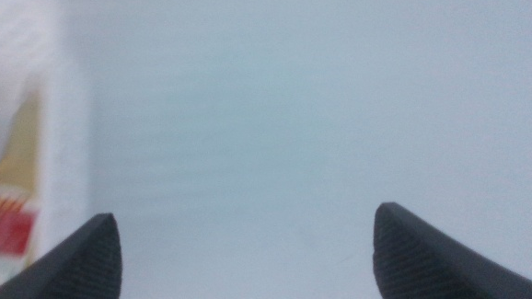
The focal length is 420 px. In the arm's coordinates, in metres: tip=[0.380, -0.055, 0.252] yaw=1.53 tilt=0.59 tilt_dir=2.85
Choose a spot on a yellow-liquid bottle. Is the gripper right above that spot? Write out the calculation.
Yellow-liquid bottle: pixel (6, 197)
Where the gripper would land: (202, 229)
Gap right in the image ≈ -0.124 m
Gap up in the image ≈ 0.025 m
Image right, in the arm's axes = (cos(yaw), sin(yaw)) = (cos(1.53), sin(1.53)) = (0.041, 0.999)
Image up, in the arm's axes = (-sin(yaw), cos(yaw)) = (-0.999, 0.041)
Move = gap right × image right + gap up × image up = -0.124 × (0.041, 0.999) + 0.025 × (-0.999, 0.041) = (-0.030, -0.123) m
Goal = tip + move = (0.380, -0.055) + (-0.030, -0.123) = (0.350, -0.178) m
Length of the move = √((-0.030)² + (-0.123)²) = 0.127 m
Lined up (within 0.02 m)? 0.127 ≥ 0.02, so no
